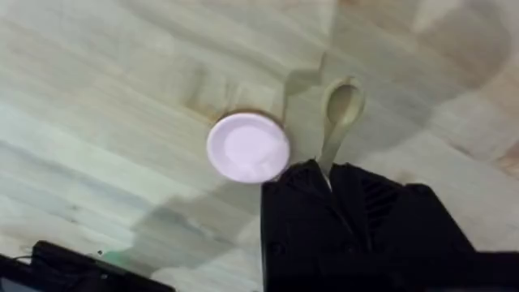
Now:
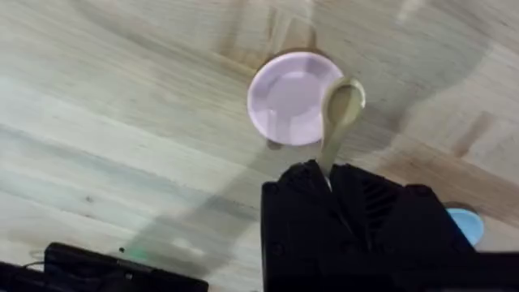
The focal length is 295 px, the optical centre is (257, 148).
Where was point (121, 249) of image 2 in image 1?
[99, 252]
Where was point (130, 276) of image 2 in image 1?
[106, 277]
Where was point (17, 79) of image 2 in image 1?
[22, 109]
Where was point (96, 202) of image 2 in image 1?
[80, 211]
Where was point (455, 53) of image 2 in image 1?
[377, 123]
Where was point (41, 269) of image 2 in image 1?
[29, 262]
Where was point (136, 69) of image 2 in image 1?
[118, 111]
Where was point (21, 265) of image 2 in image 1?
[12, 257]
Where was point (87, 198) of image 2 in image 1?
[73, 207]
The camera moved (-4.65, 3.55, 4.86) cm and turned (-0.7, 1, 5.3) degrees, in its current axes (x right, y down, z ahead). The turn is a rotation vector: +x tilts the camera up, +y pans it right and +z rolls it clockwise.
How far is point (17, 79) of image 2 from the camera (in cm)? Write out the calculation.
Same point in image 1: (22, 109)
Lens distortion: small
Without the rotation = (22, 109) rotated by (0.7, -1, -5.3) degrees = (10, 127)
Parallax in y = 127 - 79 = 48 px
Pixels from centre = 127 - 148 = -21 px
Depth = (focal length * move down - pixels from centre * move ahead) / parallax = (295 * 3.55 - (-21) * 4.86) / 48 = (1047.25 - (-102.06)) / 48 = 1149.31 / 48 = 23.9 cm
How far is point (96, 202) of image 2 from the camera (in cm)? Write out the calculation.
Same point in image 1: (80, 211)
Lens distortion: small
Without the rotation = (80, 211) rotated by (0.7, -1, -5.3) degrees = (80, 224)
Parallax in y = 224 - 202 = 22 px
Pixels from centre = 224 - 148 = 76 px
Depth = (focal length * move down - pixels from centre * move ahead) / parallax = (295 * 3.55 - 76 * 4.86) / 22 = (1047.25 - 369.36) / 22 = 677.89 / 22 = 30.8 cm
